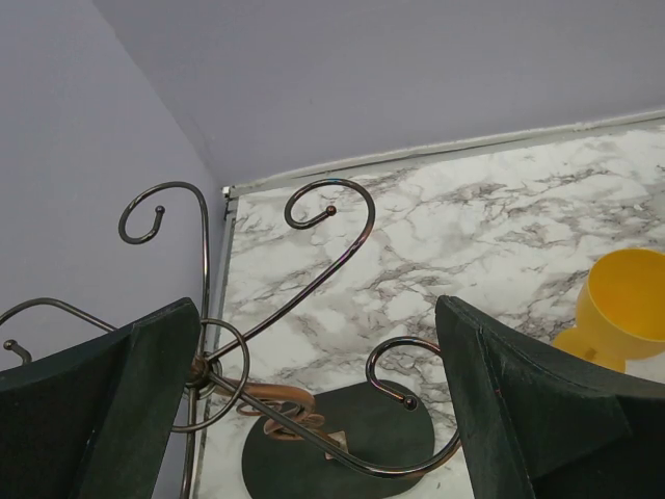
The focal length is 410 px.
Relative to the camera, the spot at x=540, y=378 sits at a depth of eight centimetres.
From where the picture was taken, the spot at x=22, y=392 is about seven centimetres away.
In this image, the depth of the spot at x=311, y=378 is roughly fifty-one centimetres.
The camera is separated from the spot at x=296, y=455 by forty-six centimetres.
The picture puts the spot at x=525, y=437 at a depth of eight centimetres.
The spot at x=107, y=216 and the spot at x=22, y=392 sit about forty-five centimetres from each other.
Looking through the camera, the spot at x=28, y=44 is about thirty-nine centimetres away.
